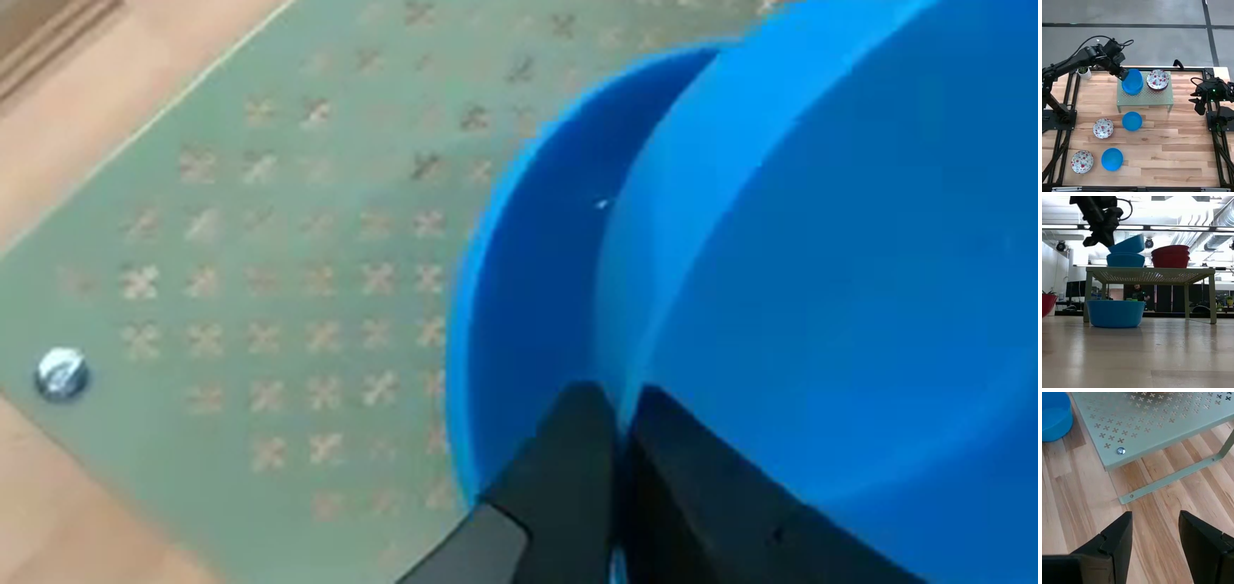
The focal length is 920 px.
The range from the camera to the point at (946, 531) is 14.7 centimeters.
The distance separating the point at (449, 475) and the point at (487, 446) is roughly 4.0 centimeters.
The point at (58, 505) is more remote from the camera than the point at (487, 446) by 11.6 centimeters.
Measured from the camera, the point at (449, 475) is 19.3 centimeters away.
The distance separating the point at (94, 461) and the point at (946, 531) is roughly 15.0 centimeters.
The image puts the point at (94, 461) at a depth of 17.1 centimeters.
